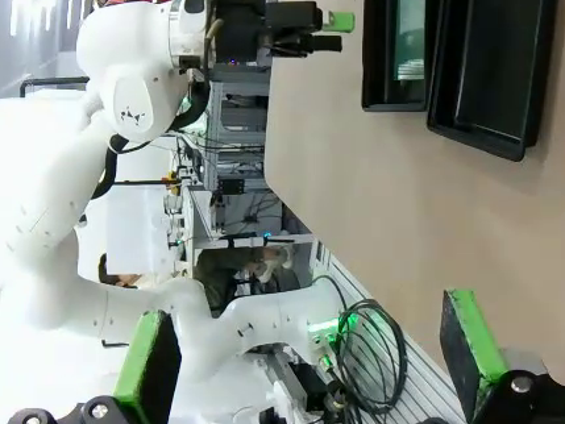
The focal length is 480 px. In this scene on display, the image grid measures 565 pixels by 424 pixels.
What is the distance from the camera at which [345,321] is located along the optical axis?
3.276 feet

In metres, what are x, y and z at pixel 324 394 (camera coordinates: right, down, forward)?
(0.097, 0.454, 1.132)

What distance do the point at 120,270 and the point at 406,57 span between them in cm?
236.1

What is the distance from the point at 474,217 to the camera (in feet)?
1.47

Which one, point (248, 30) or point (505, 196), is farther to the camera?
point (248, 30)

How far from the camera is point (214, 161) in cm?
256.6

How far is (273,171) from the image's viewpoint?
1036mm

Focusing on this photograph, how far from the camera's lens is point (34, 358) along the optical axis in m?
3.23

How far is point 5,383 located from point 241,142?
245.1 cm

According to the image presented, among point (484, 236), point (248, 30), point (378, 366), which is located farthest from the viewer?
point (378, 366)

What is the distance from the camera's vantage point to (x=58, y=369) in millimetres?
3219

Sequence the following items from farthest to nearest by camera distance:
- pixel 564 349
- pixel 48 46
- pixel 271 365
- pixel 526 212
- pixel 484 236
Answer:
pixel 48 46, pixel 271 365, pixel 484 236, pixel 526 212, pixel 564 349

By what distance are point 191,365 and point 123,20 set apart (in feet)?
2.11

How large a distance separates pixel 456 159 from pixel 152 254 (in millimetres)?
2370

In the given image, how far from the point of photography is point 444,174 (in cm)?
49.0

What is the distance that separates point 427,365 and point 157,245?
6.910 ft

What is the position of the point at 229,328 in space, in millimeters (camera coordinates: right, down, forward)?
(-109, 236, 953)

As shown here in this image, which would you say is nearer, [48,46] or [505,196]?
[505,196]

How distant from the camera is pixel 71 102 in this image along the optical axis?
139.75 inches

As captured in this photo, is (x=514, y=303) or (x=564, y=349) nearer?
(x=564, y=349)

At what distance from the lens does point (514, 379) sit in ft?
0.30

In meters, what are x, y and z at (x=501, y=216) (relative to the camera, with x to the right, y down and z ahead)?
(0.200, 0.006, 0.410)

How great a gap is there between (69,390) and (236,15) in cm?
332.5
